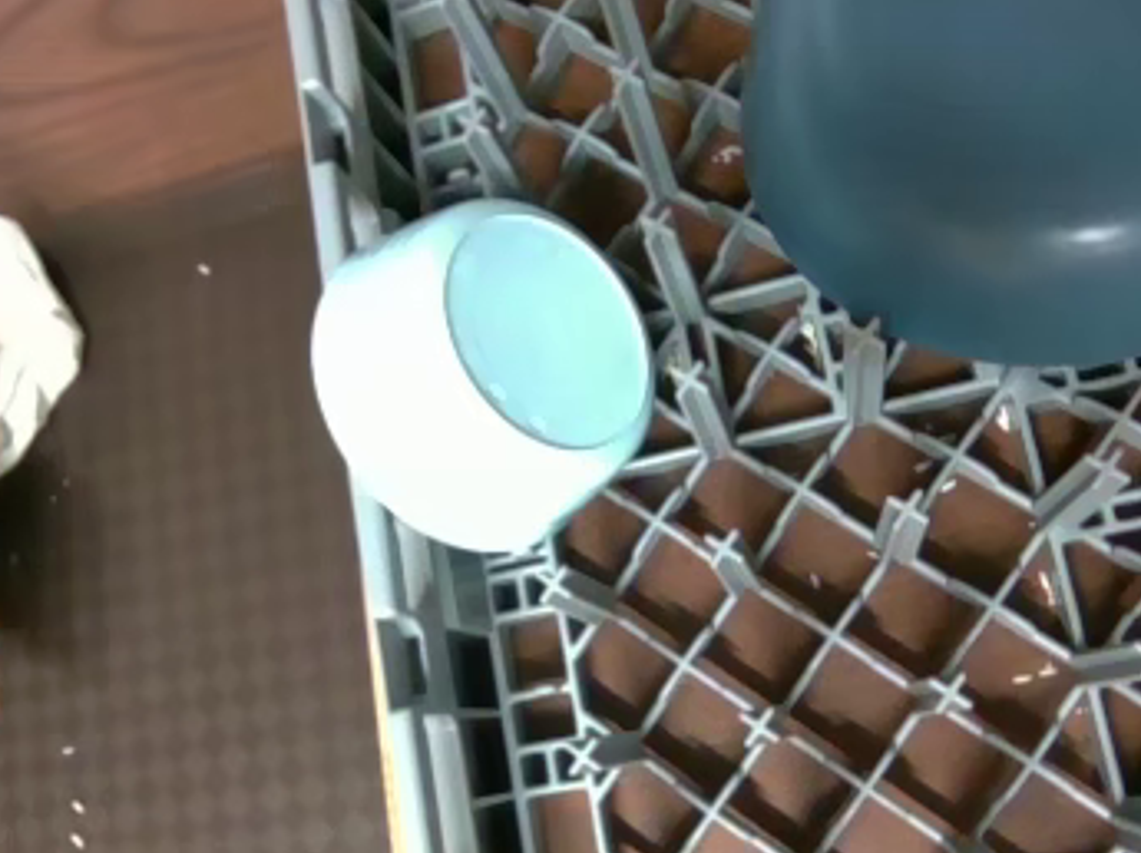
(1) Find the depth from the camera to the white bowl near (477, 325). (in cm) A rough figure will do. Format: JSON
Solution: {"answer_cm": 33}
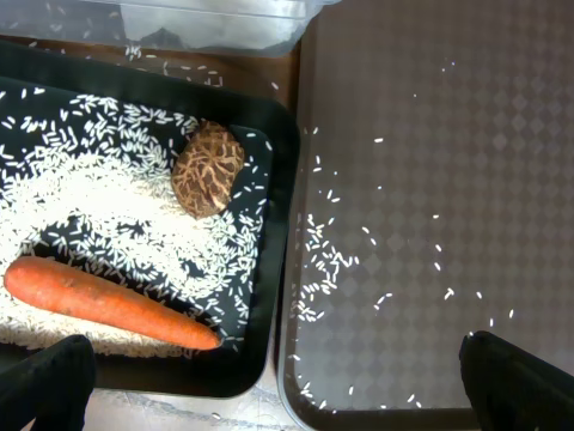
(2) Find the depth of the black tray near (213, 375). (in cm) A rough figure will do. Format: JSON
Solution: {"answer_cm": 26}
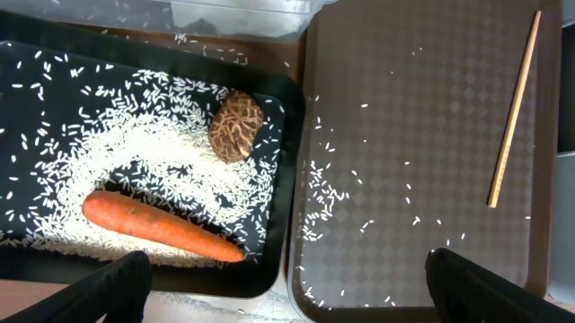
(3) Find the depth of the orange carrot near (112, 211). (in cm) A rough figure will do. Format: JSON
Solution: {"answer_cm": 23}
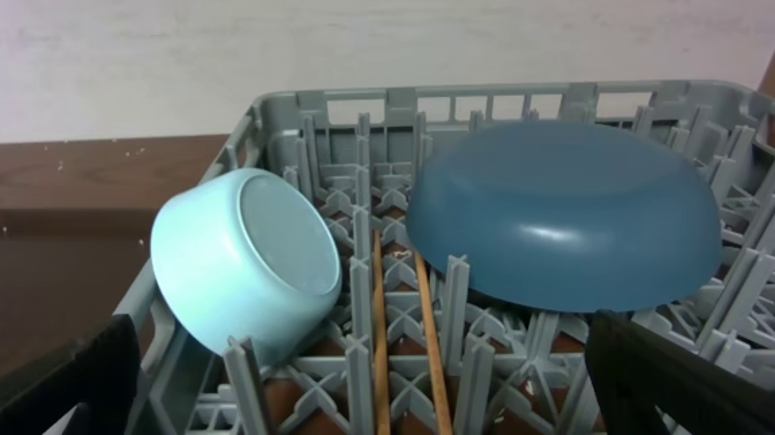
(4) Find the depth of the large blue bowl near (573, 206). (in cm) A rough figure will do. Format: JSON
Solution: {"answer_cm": 24}
